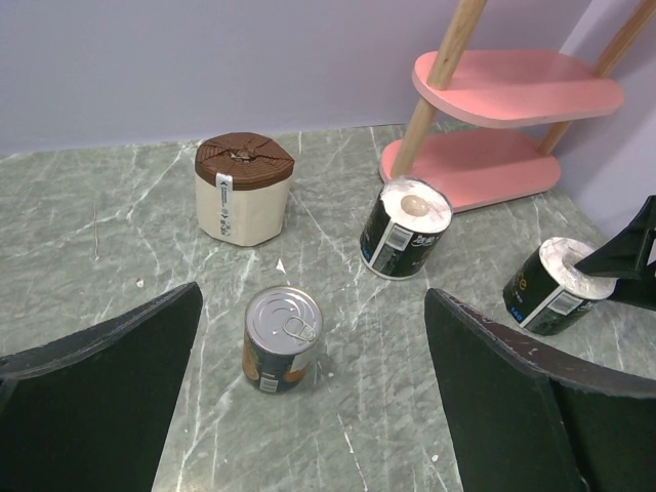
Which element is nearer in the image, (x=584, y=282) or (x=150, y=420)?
(x=150, y=420)

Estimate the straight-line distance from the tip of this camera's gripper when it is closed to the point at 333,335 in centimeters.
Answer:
36.1

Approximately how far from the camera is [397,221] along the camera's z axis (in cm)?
49.3

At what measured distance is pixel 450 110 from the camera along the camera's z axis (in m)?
0.528

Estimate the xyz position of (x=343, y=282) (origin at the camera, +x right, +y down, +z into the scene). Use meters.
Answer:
(0.024, 0.046, 0.552)

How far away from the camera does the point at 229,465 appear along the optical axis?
390mm

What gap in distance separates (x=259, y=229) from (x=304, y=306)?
0.594ft

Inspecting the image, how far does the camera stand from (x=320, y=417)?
17.11 inches

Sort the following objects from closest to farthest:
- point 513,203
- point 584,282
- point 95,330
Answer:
point 95,330 < point 584,282 < point 513,203

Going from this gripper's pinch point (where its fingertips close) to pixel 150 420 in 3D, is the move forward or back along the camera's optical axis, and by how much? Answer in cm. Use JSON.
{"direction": "back", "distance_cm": 3.9}

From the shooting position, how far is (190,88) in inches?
24.19

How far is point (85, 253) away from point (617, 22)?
0.919 metres

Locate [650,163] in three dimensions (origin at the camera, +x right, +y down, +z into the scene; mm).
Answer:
(558, -147, 683)

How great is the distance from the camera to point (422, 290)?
1.865ft

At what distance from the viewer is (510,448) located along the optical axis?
79mm

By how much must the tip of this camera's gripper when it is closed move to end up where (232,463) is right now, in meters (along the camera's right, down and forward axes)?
(-0.087, 0.194, 0.242)

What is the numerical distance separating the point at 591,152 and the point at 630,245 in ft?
1.306

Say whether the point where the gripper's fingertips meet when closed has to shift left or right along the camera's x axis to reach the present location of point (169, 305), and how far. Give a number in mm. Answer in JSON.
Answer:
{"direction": "left", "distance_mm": 42}

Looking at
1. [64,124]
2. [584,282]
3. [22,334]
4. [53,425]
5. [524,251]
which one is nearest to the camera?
[53,425]

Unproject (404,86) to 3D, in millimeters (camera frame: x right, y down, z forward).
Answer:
(149, -310, 764)

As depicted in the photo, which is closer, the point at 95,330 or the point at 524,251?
the point at 95,330

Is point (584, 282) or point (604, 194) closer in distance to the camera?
point (584, 282)

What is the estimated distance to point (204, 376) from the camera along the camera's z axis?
1.436 feet

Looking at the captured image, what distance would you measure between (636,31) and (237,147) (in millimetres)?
647

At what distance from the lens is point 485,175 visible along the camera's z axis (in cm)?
72.3

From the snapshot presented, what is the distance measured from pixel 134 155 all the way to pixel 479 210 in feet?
1.904

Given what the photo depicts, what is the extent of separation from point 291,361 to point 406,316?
216 mm
